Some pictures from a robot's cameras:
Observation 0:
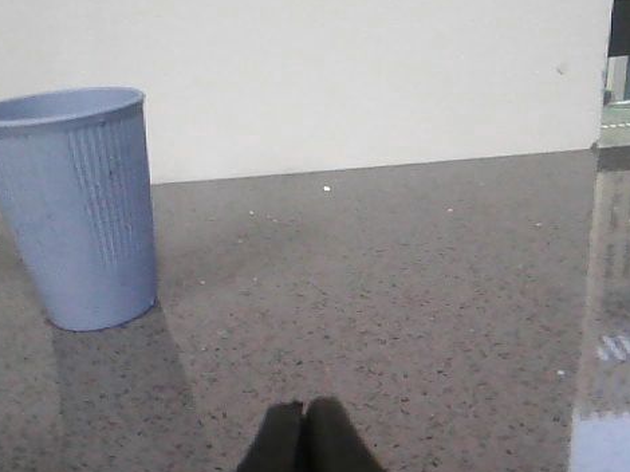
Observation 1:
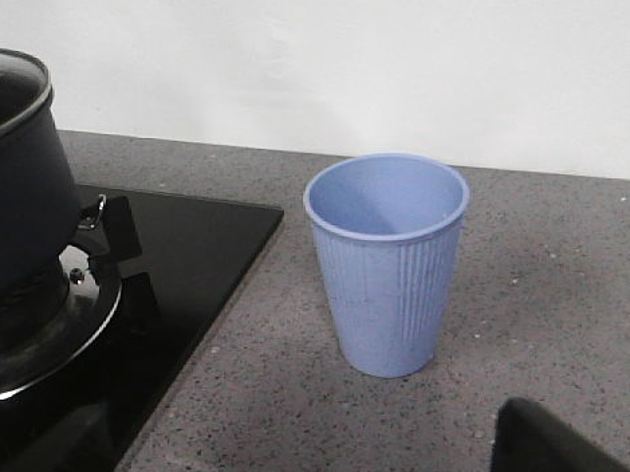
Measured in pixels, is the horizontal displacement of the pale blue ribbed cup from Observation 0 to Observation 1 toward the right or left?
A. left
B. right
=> B
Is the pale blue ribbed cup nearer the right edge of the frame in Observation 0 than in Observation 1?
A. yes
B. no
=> B
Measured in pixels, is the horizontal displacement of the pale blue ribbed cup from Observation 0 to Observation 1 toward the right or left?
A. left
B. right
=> B
